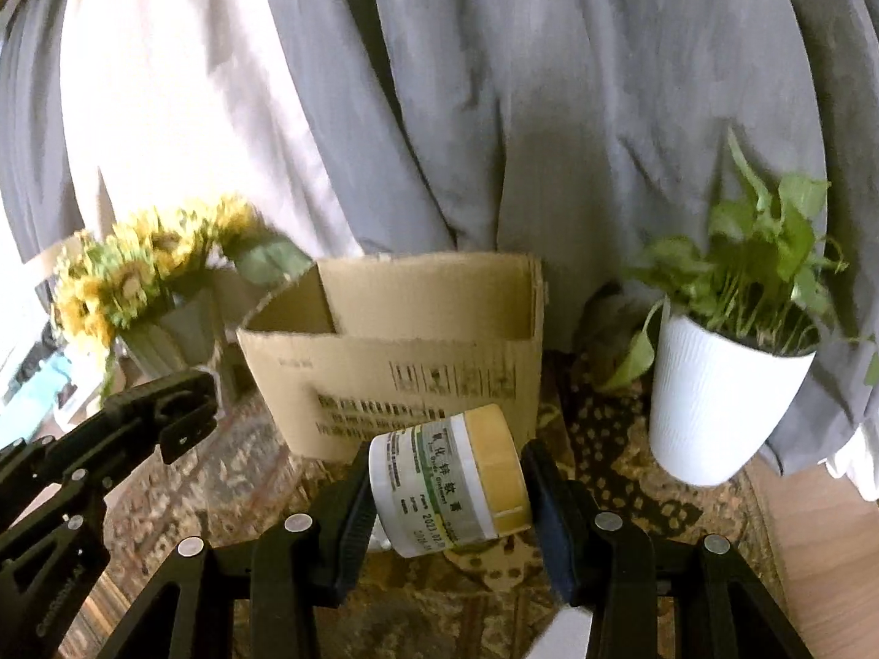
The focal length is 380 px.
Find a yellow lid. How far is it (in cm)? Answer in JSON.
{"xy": [494, 451], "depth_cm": 9.4}
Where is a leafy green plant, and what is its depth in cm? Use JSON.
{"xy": [757, 288], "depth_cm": 20.7}
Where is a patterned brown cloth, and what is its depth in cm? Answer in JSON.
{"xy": [429, 634], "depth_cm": 19.8}
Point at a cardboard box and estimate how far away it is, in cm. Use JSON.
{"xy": [368, 346], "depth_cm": 23.5}
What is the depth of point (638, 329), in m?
0.397
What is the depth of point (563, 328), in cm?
38.4
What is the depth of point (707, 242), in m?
0.302
